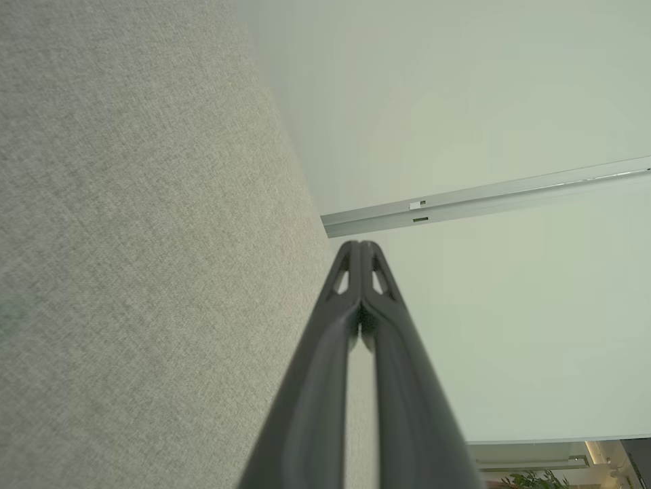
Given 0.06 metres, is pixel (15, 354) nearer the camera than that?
No
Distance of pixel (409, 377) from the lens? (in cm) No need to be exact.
6 centimetres
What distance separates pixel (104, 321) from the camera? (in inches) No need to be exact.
6 inches
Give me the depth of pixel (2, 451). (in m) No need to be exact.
0.12 metres
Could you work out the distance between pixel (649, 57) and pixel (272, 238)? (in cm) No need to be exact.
70 centimetres
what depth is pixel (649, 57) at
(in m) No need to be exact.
0.50 metres
